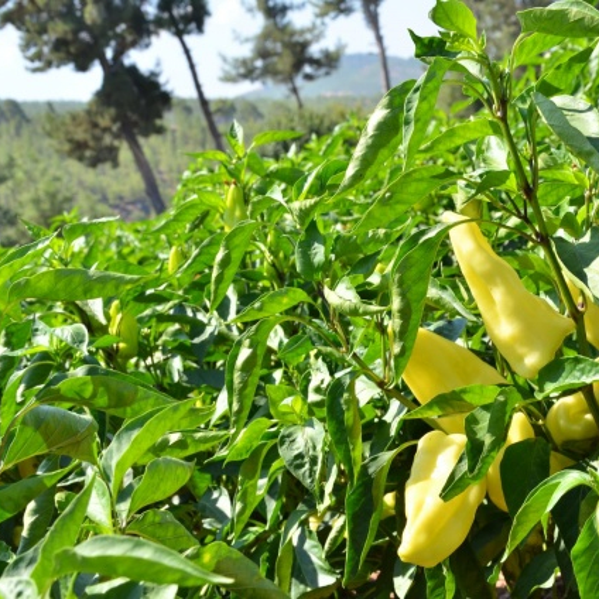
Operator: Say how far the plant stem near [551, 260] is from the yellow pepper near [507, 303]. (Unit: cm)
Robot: approx 4.9 cm
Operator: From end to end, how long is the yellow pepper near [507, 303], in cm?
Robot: Maybe 12.8 cm.
